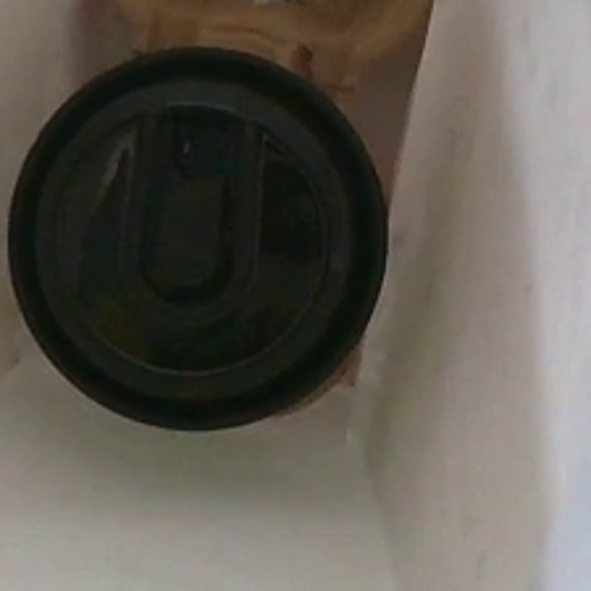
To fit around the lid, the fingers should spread 3 inches.
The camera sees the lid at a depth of 9 inches.
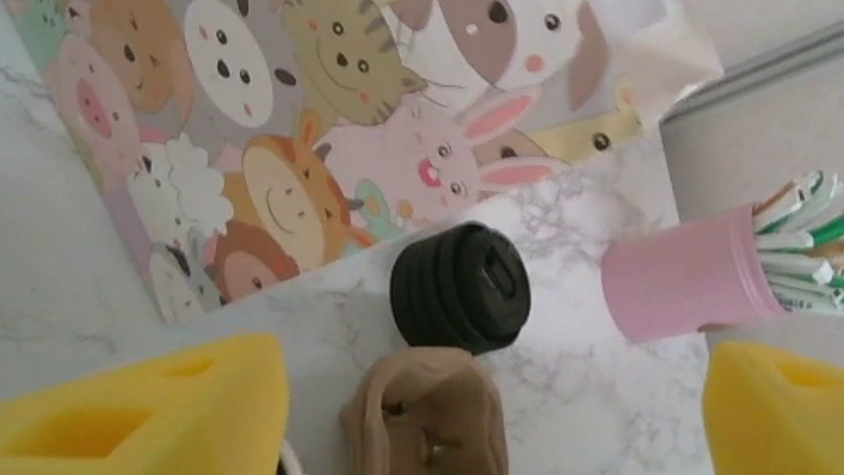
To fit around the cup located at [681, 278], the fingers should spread 4 inches.
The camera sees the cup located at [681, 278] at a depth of 25 inches.
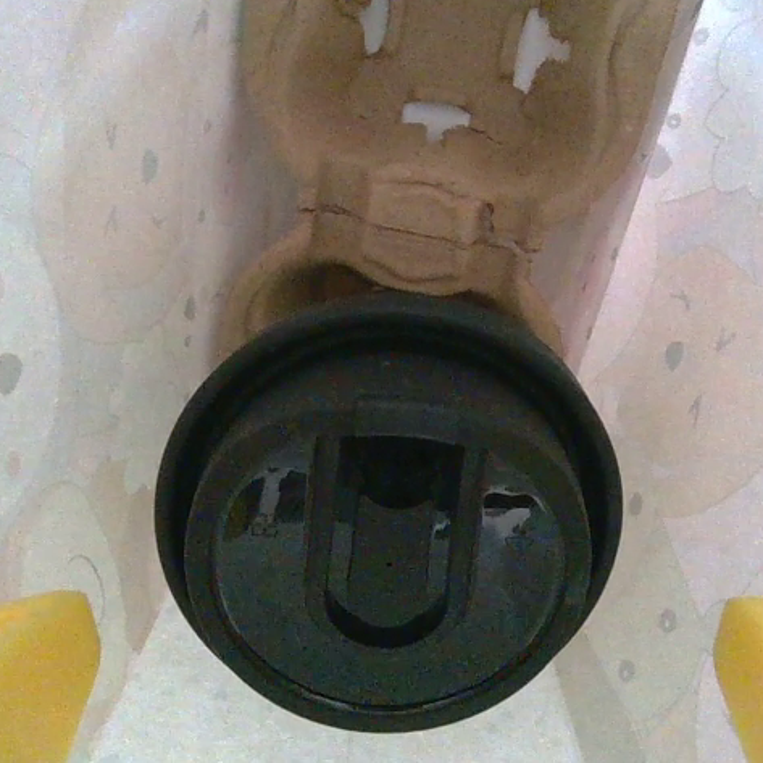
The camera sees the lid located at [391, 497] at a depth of 4 inches.
